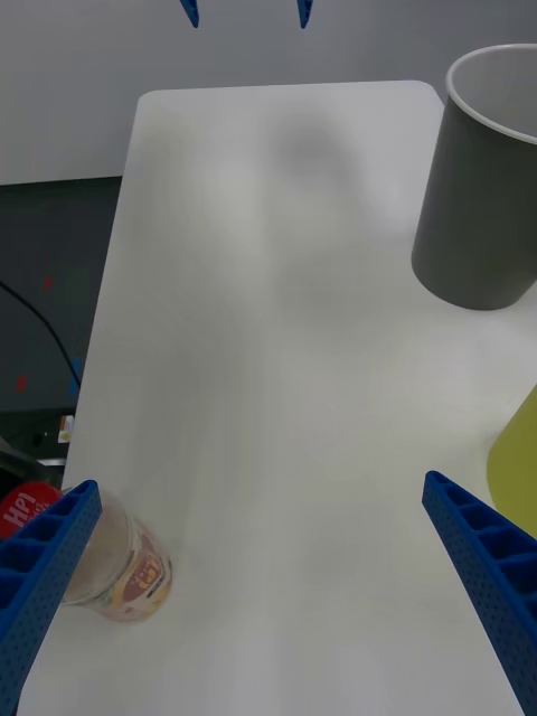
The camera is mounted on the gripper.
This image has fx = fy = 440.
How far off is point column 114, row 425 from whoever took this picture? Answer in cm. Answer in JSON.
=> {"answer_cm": 46.5}
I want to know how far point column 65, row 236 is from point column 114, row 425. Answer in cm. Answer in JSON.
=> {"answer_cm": 153.5}
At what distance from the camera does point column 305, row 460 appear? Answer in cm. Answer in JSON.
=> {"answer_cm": 44.9}
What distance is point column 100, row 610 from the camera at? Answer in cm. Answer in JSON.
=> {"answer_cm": 29.2}
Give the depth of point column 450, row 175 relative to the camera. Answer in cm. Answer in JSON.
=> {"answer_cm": 45.8}
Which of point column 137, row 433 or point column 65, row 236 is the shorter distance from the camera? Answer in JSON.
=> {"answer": "point column 137, row 433"}
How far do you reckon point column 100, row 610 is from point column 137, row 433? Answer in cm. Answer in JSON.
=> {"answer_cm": 19.4}
